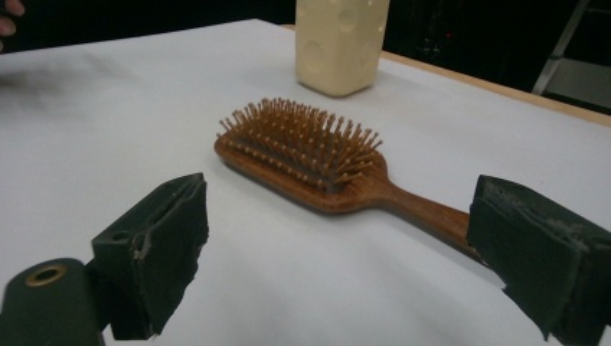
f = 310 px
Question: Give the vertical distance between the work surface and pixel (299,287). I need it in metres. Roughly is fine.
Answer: approx. 0.00m

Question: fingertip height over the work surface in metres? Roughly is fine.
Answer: approx. 0.08m

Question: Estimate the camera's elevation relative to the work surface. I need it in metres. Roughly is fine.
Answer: approx. 0.15m

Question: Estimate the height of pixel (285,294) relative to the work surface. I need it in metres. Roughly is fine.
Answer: approx. 0.00m

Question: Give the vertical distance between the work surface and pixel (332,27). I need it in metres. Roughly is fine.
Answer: approx. 0.08m

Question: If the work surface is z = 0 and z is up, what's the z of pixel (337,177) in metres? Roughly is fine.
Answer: approx. 0.02m

